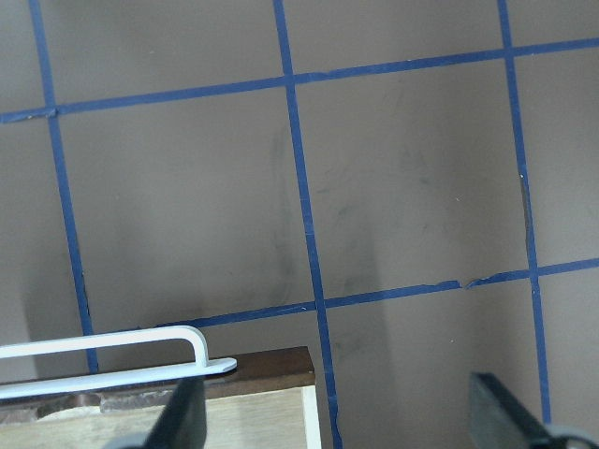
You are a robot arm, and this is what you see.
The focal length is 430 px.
Tell me how far into the scene point x=131, y=394 sits, measured from the camera.
11.0 in
How far into the scene is point x=240, y=432, counting from the camera?
13.4 in
How far off is point x=239, y=360 from whoever took this picture?
13.2 in
Point x=394, y=272 is how far from the camera?
18.4 in
